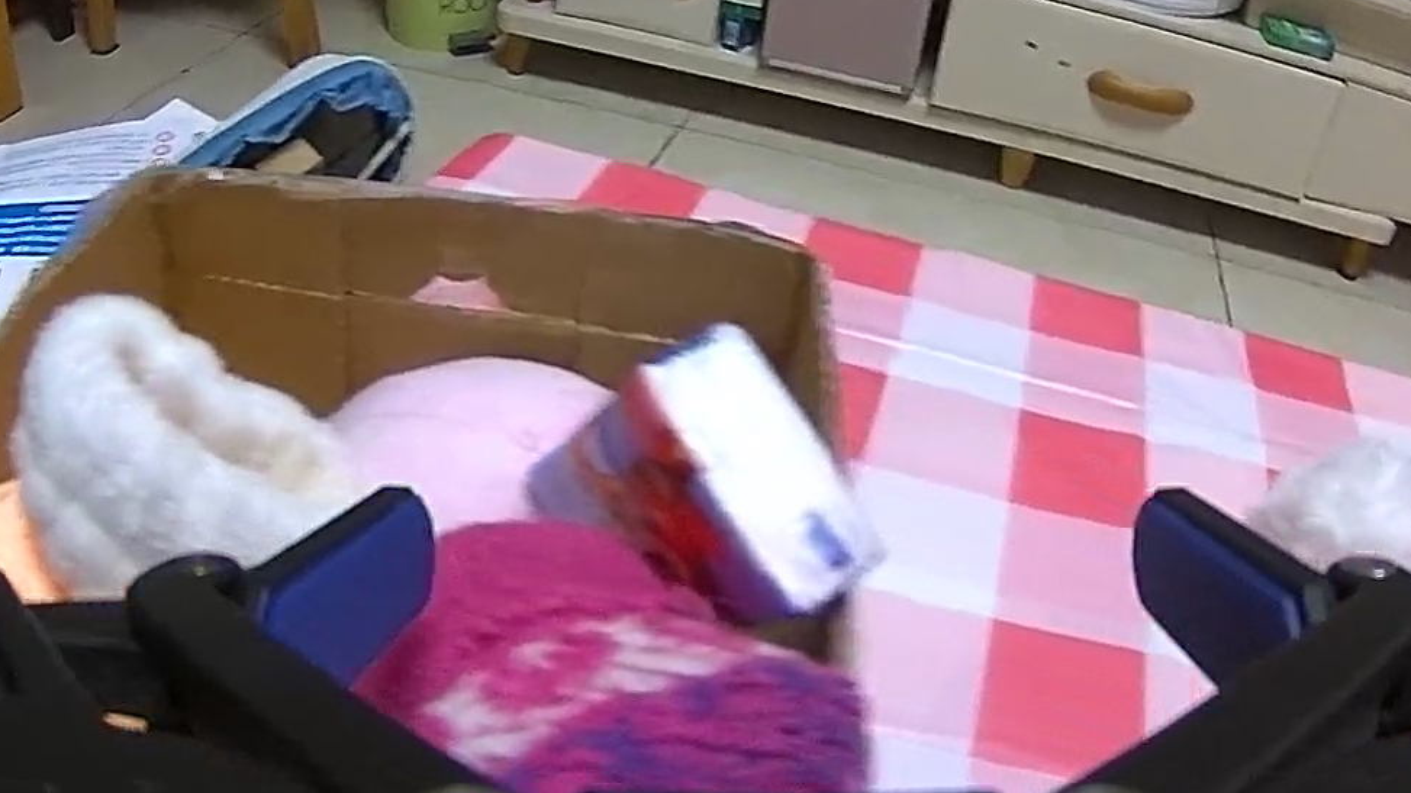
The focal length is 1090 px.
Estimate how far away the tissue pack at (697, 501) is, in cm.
17.3
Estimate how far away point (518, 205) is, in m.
0.286
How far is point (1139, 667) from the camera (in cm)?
29.7
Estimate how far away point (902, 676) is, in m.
0.287
